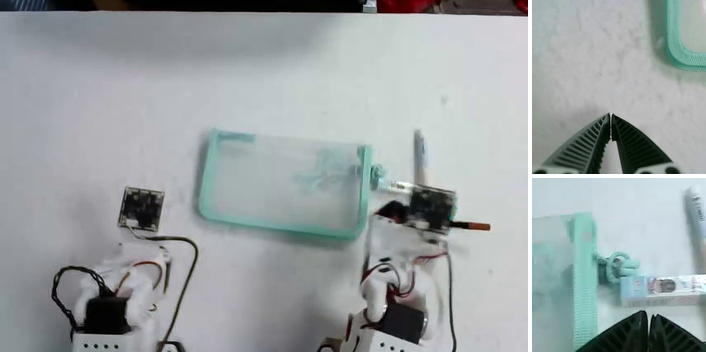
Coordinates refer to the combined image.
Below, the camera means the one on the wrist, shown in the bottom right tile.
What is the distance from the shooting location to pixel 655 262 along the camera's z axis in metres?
0.223

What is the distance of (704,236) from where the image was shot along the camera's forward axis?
8.80 inches

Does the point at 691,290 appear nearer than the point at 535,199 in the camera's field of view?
Yes

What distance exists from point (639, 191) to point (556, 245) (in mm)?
85

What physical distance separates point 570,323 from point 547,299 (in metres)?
0.024

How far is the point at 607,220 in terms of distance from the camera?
24.7 centimetres

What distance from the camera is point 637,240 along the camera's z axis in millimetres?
235

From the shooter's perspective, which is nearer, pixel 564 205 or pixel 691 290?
pixel 691 290

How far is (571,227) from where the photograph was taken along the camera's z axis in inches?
9.47

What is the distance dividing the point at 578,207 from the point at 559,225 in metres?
0.022

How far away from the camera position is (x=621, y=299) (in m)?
0.197

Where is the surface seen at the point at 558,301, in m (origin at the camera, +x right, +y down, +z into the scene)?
(-0.040, 0.025, 0.210)

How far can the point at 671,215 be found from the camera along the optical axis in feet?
0.812

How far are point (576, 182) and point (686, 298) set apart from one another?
142 mm

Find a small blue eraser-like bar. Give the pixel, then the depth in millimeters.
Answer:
(665, 290), 194 millimeters

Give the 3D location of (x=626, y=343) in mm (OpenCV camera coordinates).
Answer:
(3, 30, 115)

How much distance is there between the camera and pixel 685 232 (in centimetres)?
23.7
